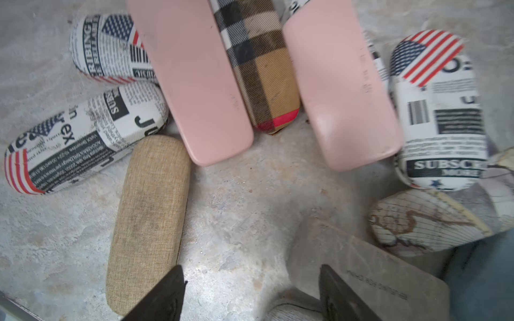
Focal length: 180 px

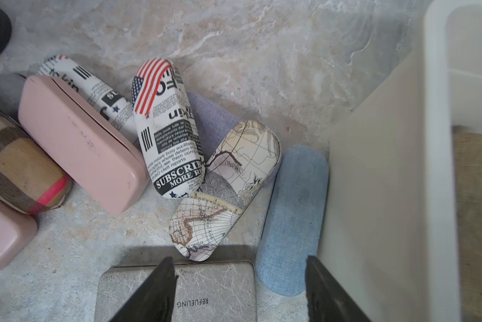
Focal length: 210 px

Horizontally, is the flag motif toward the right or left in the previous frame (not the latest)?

Right

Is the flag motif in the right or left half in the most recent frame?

Left

